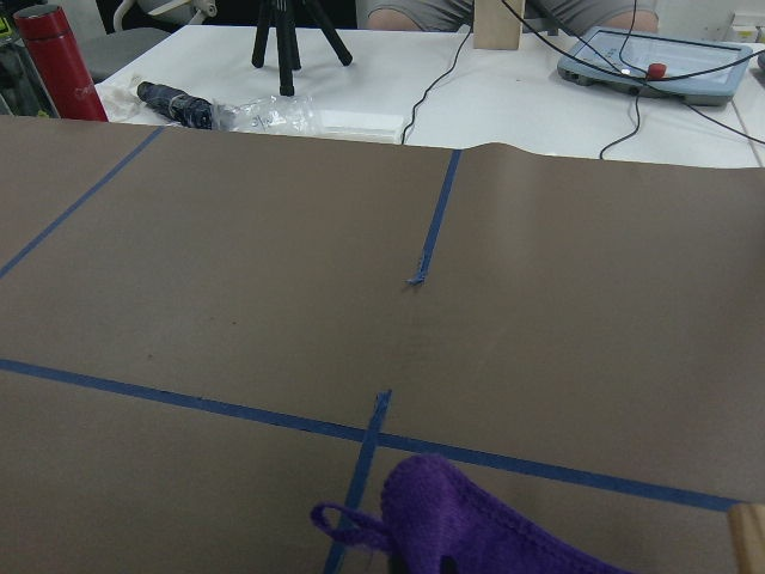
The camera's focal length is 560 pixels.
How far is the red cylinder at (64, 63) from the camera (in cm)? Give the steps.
Real size ≈ 6.1 cm
Edges: (41, 74), (81, 57)
Apparent size = √((81 - 41)² + (74 - 57)²) = 43 px
Depth = focal length × real size / apparent size = 560 × 6.1 / 43 = 79.4 cm
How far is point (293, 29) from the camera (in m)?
1.022
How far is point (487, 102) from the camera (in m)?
0.983
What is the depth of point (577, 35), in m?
1.261
